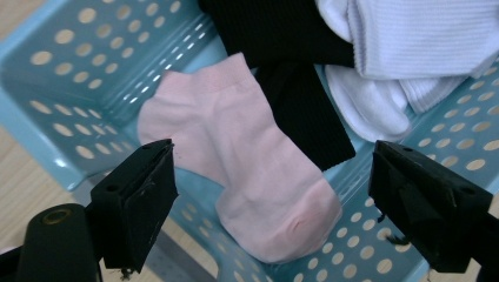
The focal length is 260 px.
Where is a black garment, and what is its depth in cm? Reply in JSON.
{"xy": [307, 120], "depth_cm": 19.4}
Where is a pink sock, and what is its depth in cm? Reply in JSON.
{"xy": [206, 111], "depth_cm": 18.1}
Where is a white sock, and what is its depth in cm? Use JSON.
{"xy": [371, 101], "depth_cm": 18.4}
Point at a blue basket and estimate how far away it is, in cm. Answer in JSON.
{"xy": [87, 55], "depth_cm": 14.5}
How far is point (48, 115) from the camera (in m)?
0.123
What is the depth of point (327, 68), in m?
0.196
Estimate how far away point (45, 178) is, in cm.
18.9
